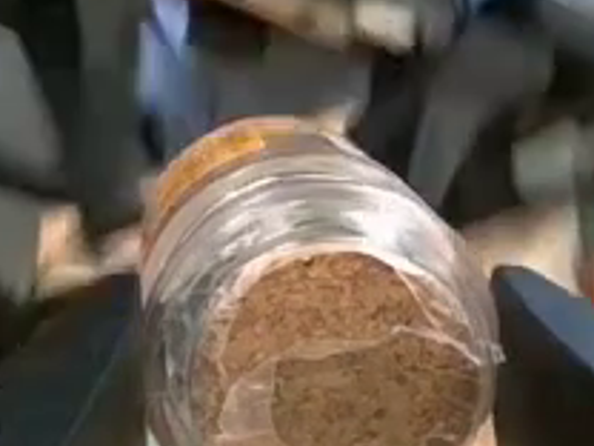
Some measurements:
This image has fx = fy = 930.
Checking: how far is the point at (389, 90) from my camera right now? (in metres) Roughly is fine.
approximately 0.25 metres
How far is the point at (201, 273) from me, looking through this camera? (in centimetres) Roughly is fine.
approximately 10 centimetres
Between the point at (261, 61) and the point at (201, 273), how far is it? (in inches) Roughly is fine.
approximately 7 inches
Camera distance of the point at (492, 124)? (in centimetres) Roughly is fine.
approximately 23 centimetres
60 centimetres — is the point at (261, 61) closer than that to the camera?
yes
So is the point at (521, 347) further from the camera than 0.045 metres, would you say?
yes
